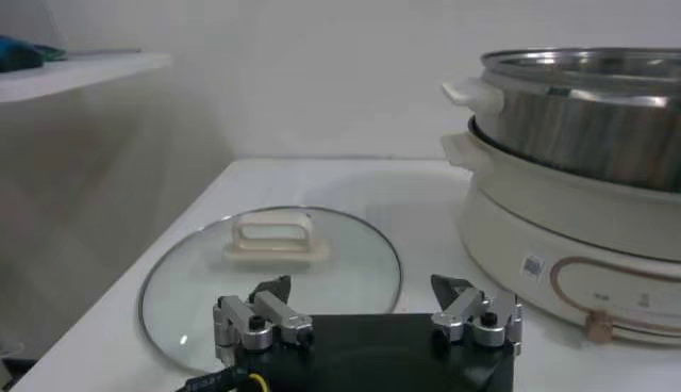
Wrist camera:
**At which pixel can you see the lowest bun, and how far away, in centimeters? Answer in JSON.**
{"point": null, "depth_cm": null}

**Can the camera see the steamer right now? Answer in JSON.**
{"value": true}

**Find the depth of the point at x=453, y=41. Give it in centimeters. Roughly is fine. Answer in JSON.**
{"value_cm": 61}

